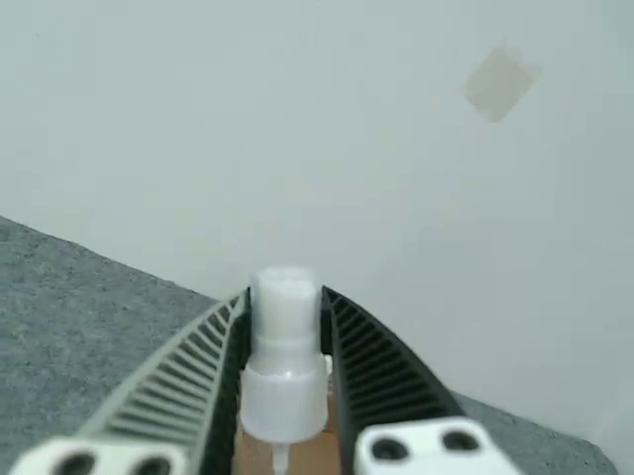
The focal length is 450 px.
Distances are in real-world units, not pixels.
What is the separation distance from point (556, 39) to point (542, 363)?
0.407 meters

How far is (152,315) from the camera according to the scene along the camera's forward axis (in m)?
0.444

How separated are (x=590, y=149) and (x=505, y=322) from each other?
9.12 inches

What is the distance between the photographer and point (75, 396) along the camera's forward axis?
0.337m

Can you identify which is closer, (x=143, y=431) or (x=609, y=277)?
(x=143, y=431)

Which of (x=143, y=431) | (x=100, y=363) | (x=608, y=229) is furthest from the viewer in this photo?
(x=608, y=229)

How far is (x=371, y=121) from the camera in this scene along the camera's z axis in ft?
1.509

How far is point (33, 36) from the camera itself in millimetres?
415

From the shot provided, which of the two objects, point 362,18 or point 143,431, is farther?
point 362,18

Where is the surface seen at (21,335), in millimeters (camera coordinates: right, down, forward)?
(-232, 75, 352)

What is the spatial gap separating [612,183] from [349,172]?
0.946 ft

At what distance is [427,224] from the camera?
1.689ft

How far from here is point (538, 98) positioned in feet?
1.498

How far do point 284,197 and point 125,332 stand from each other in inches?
8.30

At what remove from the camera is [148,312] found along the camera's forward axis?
1.462 ft

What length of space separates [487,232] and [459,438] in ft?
1.571

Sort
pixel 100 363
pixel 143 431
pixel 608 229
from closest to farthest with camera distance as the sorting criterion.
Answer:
1. pixel 143 431
2. pixel 100 363
3. pixel 608 229

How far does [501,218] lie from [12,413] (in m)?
0.489

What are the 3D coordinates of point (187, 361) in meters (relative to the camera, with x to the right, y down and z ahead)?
(-0.028, 0.026, 0.097)

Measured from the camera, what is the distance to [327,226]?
514 mm

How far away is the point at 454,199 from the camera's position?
500 mm

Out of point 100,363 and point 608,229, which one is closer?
point 100,363

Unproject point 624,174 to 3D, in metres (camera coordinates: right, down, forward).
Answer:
(0.334, -0.072, 0.485)
